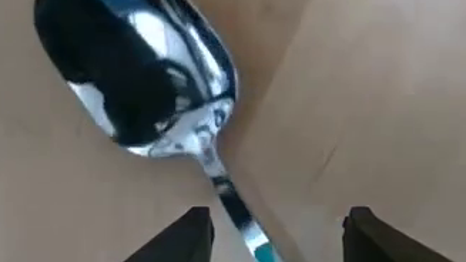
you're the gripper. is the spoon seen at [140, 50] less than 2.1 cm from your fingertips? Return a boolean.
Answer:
false
